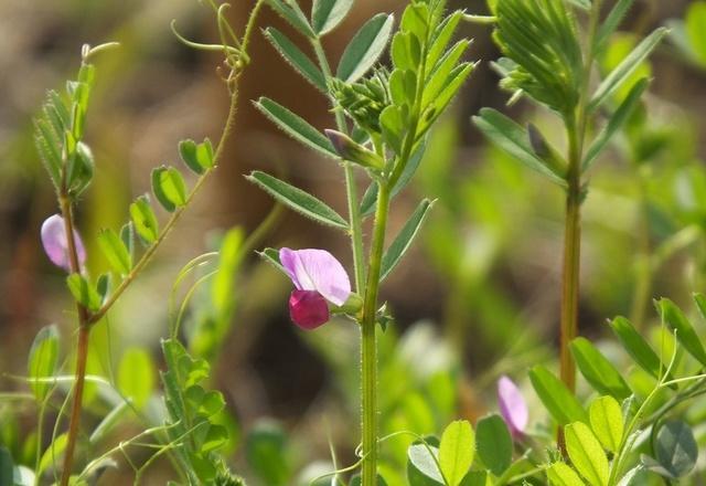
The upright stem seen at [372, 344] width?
About 0.1 in.
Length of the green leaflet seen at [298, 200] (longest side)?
About 0.9 in.
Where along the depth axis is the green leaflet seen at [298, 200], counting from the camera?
About 17.1 in.
